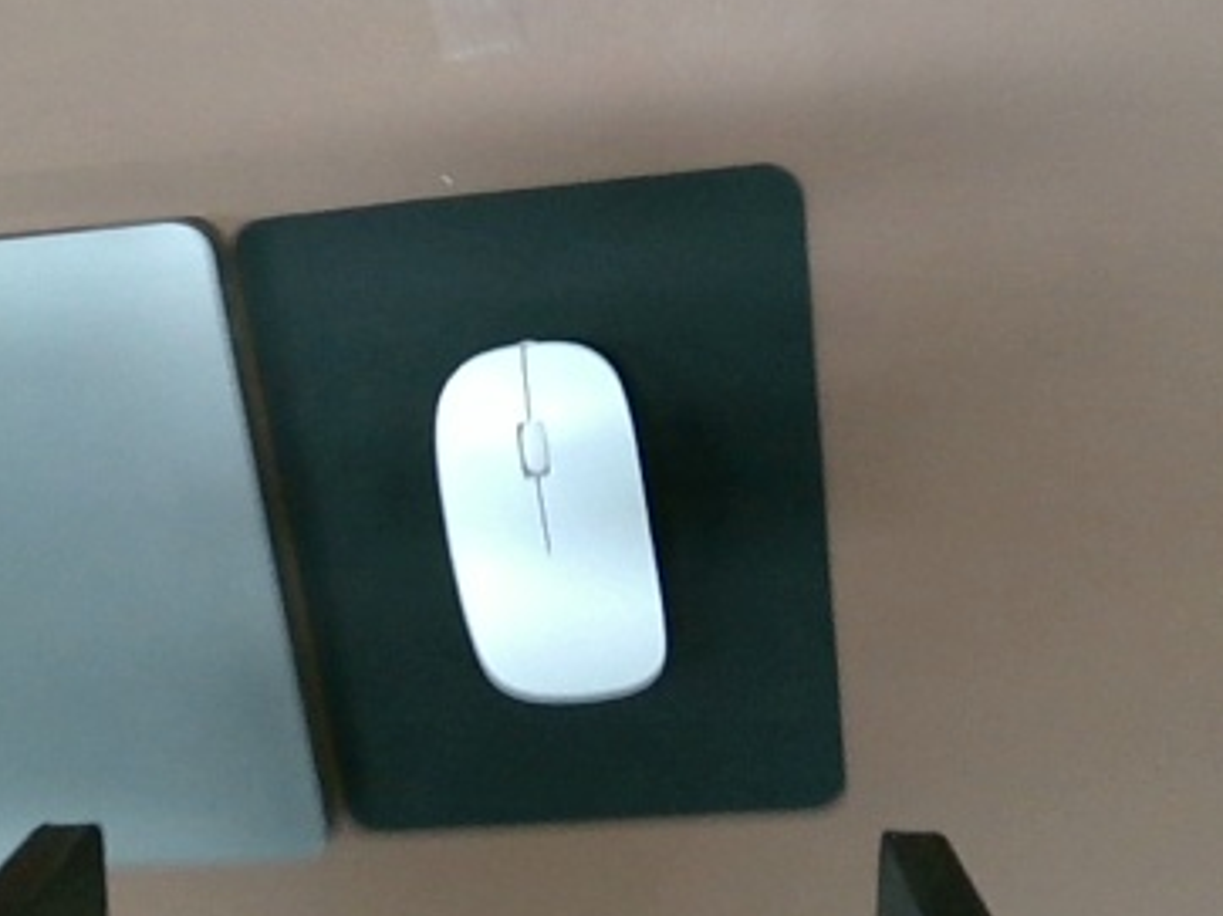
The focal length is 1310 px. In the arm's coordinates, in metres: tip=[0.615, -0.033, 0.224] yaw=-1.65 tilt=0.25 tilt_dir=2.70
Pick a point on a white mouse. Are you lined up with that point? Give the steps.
White mouse: pixel (535, 427)
Spot straight below the gripper: (611, 336)
Gap right in the image ≈ -0.020 m
Gap up in the image ≈ -0.023 m
Image right, in the arm's axes = (cos(yaw), sin(yaw)) = (cos(-1.65), sin(-1.65)) = (-0.079, -0.997)
Image up, in the arm's axes = (-sin(yaw), cos(yaw)) = (0.997, -0.079)
Move = gap right × image right + gap up × image up = -0.020 × (-0.079, -0.997) + (-0.023) × (0.997, -0.079) = (-0.021, 0.022) m
Target = tip + move = (0.615, -0.033) + (-0.021, 0.022) = (0.594, -0.011) m
Length of the move = √((-0.021)² + 0.022²) = 0.030 m
Lined up (within 0.02 m)? 0.030 ≥ 0.02, so no
